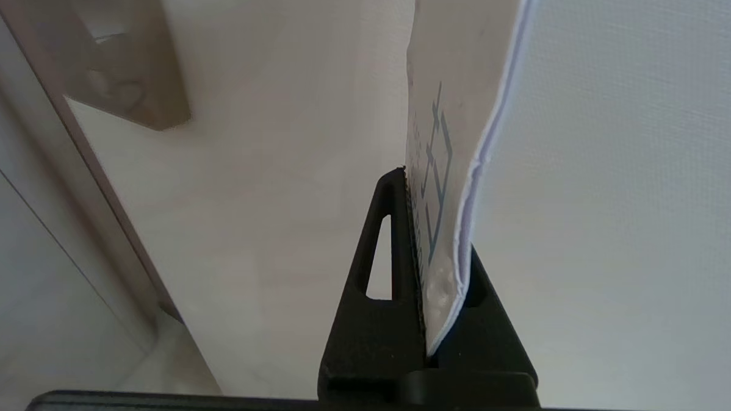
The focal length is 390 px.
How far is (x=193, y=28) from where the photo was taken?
0.631 feet

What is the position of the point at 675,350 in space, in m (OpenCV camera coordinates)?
(0.163, 0.077, 0.205)

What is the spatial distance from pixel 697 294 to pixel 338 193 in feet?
0.59

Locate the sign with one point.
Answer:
(442, 166)

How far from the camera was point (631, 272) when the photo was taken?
0.18 meters

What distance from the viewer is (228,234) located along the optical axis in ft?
1.04

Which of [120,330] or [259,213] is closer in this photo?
[259,213]

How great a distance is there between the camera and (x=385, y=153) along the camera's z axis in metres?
0.19

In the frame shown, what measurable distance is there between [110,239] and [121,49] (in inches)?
26.96

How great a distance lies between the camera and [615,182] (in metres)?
0.16

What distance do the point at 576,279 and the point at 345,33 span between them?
16.4 centimetres

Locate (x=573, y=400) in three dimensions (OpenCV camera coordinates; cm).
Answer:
(14.7, 13.8, 27.7)

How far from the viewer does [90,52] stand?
202mm

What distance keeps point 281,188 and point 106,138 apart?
155 millimetres

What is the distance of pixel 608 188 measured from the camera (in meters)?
0.16

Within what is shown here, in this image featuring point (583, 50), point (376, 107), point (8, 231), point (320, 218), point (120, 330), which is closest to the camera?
point (583, 50)

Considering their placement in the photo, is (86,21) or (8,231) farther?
(8,231)

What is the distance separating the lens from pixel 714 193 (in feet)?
0.48
